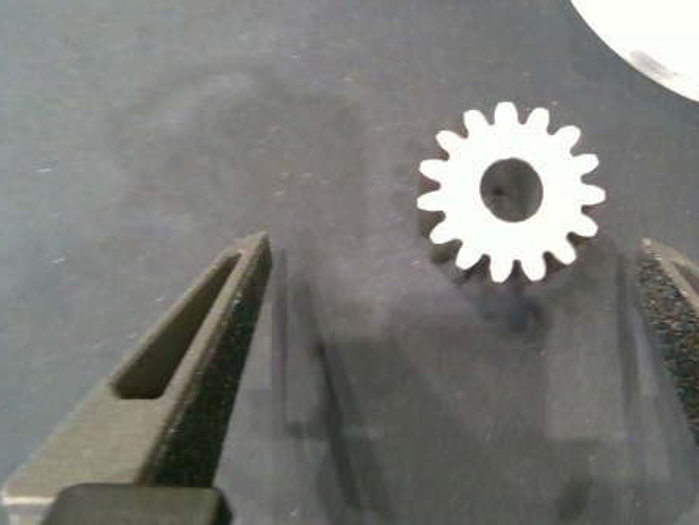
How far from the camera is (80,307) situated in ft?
0.47

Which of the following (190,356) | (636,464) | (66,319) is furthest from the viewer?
(66,319)

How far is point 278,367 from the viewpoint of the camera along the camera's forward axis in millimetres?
136

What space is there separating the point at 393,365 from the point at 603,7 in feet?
0.38

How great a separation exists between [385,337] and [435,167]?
4.7 centimetres

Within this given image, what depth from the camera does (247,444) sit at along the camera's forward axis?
0.440 feet

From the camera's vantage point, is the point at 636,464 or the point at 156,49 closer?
the point at 636,464

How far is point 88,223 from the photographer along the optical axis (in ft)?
0.48

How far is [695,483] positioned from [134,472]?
13.1cm

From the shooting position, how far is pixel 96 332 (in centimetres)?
14.2

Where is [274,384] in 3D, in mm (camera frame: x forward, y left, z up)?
(136, 19, -32)

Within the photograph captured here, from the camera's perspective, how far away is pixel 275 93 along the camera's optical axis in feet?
0.49

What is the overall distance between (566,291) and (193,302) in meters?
0.09

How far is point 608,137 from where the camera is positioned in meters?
0.14

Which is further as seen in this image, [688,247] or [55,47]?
[55,47]

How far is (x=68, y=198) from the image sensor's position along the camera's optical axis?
0.15 metres

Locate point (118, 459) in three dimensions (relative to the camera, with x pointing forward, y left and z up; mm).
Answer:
(70, 30, -26)

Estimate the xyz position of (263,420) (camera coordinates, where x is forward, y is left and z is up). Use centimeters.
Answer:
(13.5, 2.2, -4.1)

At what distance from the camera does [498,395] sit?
130 millimetres

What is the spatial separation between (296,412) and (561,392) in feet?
0.23

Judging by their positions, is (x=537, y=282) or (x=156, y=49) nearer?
(x=537, y=282)

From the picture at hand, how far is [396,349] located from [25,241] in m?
0.10

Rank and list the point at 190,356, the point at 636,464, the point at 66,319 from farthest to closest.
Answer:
1. the point at 66,319
2. the point at 636,464
3. the point at 190,356
